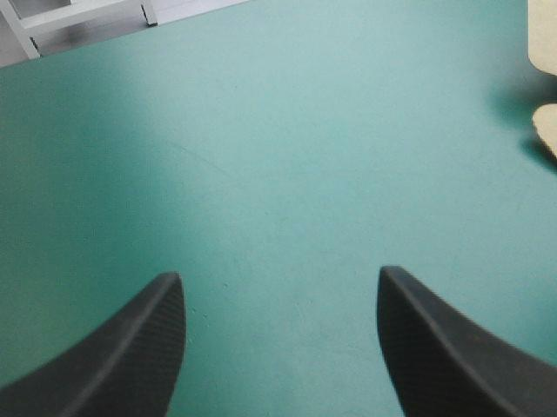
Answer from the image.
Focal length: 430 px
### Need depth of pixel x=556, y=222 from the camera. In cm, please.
33.7cm

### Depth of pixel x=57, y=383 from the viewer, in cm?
6.9cm

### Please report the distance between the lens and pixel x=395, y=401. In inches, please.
10.6in

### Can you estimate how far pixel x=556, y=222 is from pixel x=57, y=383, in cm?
36.8cm

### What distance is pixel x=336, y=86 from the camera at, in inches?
18.3in

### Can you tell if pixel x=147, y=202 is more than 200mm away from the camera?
yep

